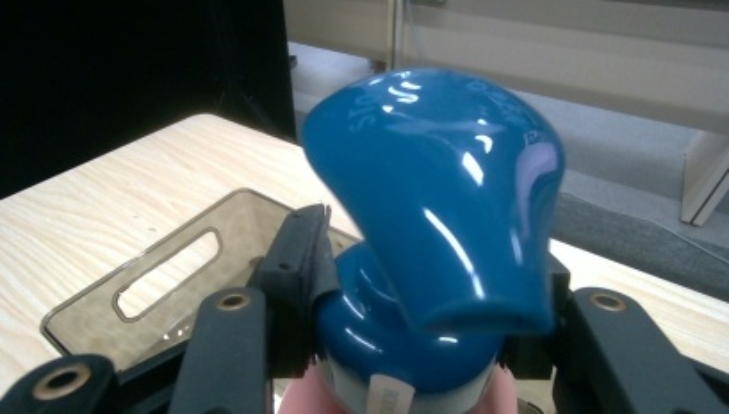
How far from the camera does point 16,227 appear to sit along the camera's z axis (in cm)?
38.8

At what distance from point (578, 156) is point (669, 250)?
1.946 ft

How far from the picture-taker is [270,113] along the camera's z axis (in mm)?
1498

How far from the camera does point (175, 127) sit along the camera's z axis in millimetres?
554

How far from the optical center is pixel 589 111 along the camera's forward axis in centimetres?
211.8

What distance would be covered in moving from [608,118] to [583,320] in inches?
93.88

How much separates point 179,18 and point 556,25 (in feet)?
4.006

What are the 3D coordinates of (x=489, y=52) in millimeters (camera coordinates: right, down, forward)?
(471, -582, 1466)

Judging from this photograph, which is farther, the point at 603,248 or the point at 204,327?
the point at 603,248

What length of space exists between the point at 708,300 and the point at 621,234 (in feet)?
4.034

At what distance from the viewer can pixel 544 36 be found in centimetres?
133.3

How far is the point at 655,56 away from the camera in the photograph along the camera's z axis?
119.3cm

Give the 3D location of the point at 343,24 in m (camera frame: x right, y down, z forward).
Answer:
(-0.096, -0.821, 1.738)

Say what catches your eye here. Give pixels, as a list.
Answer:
- glossy blue bottle cap (434,216)

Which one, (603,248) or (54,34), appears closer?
(54,34)

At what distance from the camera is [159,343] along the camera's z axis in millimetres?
282

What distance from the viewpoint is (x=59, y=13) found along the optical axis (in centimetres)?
87.3

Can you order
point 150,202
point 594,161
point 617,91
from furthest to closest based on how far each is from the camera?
1. point 594,161
2. point 617,91
3. point 150,202
